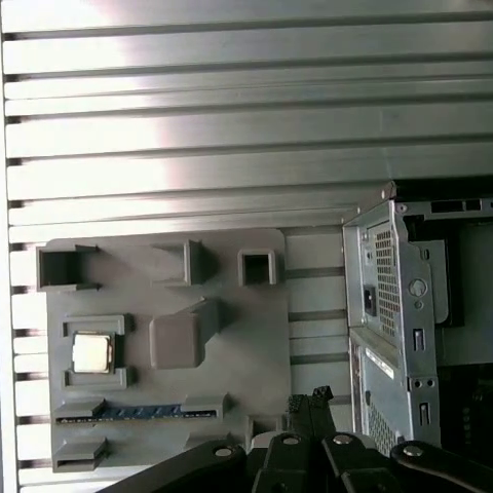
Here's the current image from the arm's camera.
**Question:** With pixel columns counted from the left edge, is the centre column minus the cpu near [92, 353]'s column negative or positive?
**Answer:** positive

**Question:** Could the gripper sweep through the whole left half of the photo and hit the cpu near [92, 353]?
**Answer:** yes

